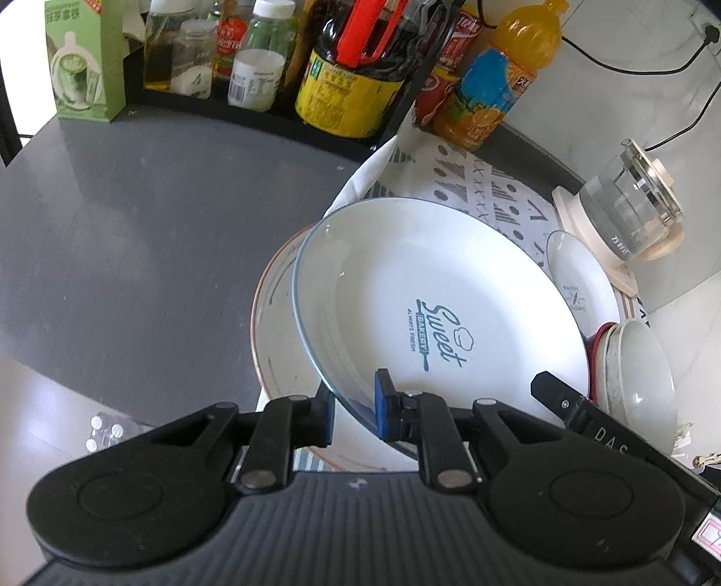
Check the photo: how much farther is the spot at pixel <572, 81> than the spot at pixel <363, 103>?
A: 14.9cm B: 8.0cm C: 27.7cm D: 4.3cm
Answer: B
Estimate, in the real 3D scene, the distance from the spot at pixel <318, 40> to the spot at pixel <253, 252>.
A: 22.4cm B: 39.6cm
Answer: A
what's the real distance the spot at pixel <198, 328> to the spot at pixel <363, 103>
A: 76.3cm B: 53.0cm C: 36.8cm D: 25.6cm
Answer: D
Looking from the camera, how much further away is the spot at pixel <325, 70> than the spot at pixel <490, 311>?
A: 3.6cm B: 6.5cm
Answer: A
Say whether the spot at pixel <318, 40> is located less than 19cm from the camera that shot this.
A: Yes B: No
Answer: B
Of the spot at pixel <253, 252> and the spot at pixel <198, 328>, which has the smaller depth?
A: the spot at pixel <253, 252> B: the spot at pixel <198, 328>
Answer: B
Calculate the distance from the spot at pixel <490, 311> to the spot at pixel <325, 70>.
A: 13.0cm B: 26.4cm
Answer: B
